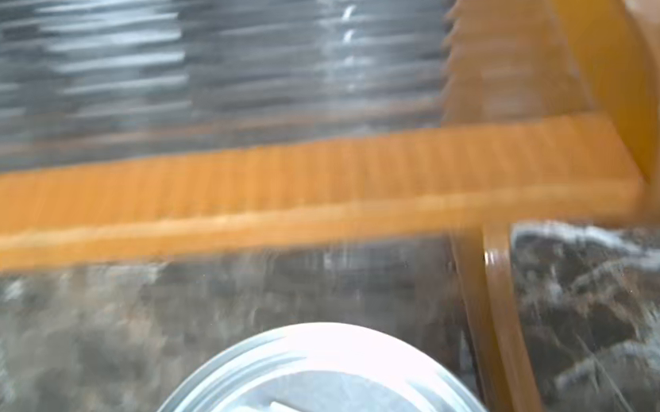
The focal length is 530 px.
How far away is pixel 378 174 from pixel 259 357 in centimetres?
4.2

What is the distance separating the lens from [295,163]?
115 mm

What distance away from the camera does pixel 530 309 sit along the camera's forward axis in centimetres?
26.3

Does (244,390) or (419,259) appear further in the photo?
(419,259)

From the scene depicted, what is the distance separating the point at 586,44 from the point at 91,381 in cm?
24.6

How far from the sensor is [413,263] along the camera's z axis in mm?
281

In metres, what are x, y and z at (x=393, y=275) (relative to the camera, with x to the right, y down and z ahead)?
(0.032, 0.034, 0.277)

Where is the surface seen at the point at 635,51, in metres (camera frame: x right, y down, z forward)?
(0.058, -0.027, 0.105)

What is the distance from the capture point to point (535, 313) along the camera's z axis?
0.261 meters

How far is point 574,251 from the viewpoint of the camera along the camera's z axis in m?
0.280

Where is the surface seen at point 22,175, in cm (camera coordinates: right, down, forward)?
(-6.9, -0.6, 11.7)

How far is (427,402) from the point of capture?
0.099m

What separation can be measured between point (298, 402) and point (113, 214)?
0.052 metres

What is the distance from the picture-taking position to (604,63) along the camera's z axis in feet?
0.382

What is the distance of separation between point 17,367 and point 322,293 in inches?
6.26

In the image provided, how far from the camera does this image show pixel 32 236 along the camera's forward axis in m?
0.107

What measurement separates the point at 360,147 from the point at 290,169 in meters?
0.016

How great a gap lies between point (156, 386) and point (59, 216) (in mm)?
164

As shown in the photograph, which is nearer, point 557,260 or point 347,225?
point 347,225

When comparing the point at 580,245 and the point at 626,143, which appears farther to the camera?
the point at 580,245

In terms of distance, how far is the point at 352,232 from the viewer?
0.355 ft
